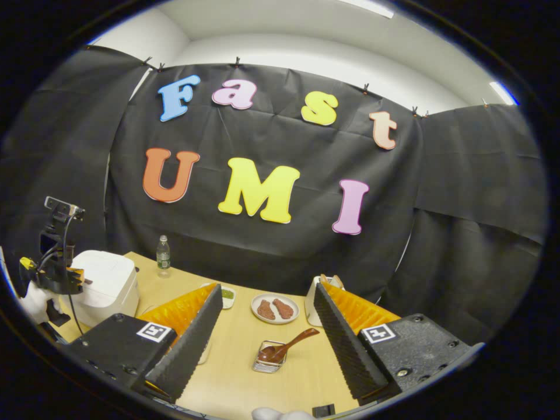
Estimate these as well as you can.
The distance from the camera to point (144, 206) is 78.9 cm.
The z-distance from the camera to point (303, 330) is 54.6 cm.
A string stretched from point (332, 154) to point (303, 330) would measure 91.0 cm.
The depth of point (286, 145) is 88.3 cm.
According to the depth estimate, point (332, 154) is 90.4 cm from the camera.
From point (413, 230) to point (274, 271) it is 84.8 cm.
